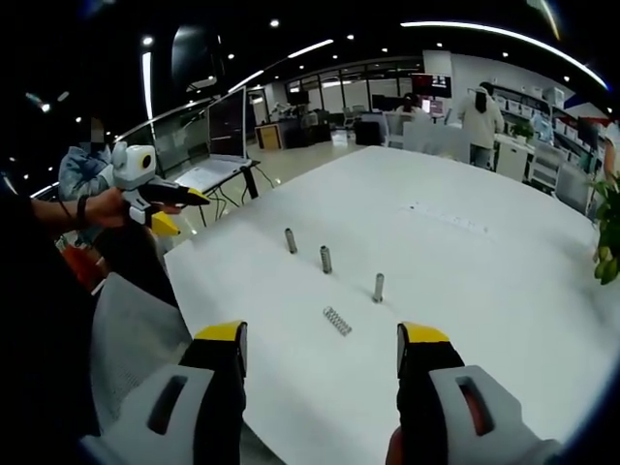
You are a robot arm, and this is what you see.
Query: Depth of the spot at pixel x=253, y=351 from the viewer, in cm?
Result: 26.2 centimetres
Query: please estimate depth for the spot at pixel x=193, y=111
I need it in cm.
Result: 441.2 centimetres
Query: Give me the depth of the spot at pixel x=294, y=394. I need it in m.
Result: 0.205 metres
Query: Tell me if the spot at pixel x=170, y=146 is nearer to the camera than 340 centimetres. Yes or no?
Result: No
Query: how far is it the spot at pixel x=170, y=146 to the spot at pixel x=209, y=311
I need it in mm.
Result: 6399 millimetres
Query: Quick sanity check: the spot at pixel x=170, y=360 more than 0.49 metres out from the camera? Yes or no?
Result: No
